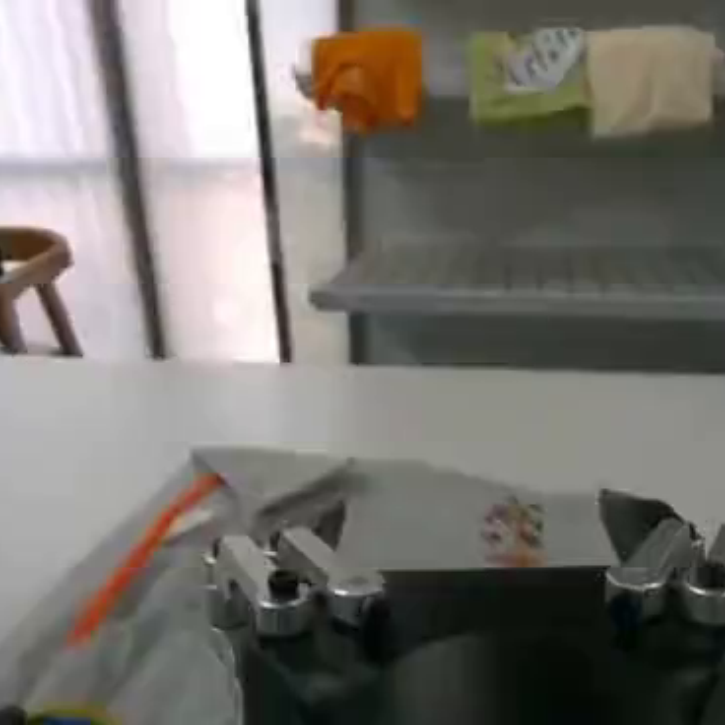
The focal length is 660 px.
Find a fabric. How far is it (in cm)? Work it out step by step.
Position in the image: (653, 64)
Endpoints: (589, 84), (713, 77)
Size in the image = sqrt((713 - 589)^2 + (84 - 77)^2) = 124 px
True size: about 19.2 cm
Depth = focal length * true size / size in the image = 660 * 19.2 / 124 = 102.2 cm
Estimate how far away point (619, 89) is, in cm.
102.3
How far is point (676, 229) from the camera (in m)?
1.453
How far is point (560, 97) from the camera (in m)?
1.030
